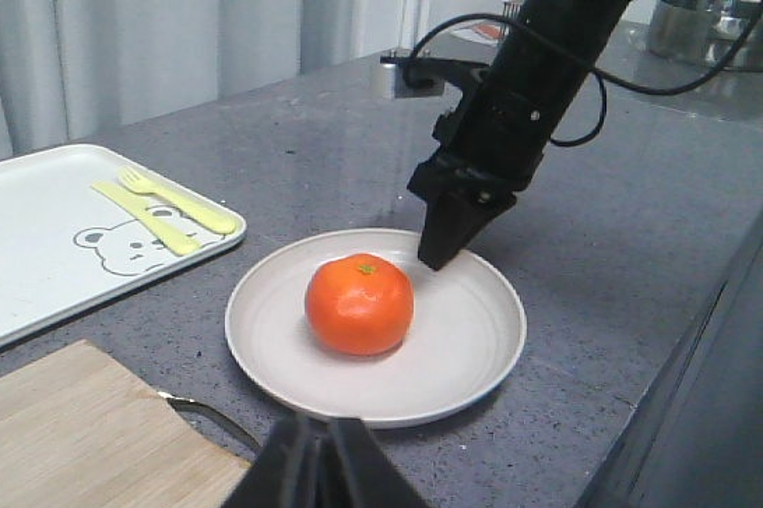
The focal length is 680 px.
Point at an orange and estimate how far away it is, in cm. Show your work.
Position in the image: (361, 299)
Endpoints: (305, 304), (412, 304)
Span in pixels = 412 − 305 = 107 px
Actual span ≈ 7.1 cm
Distance from the camera = focal length × actual span ÷ span in pixels = 680 × 7.1 ÷ 107 = 45.1 cm
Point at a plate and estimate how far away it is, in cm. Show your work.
Position in the image: (463, 342)
Endpoints: (225, 328), (526, 328)
Span in pixels = 526 − 225 = 301 px
Actual span ≈ 19.9 cm
Distance from the camera = focal length × actual span ÷ span in pixels = 680 × 19.9 ÷ 301 = 45.0 cm
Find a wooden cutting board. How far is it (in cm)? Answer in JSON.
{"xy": [18, 496], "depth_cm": 34.1}
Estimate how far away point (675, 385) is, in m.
1.147
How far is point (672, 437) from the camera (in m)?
1.198
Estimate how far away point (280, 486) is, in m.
0.094
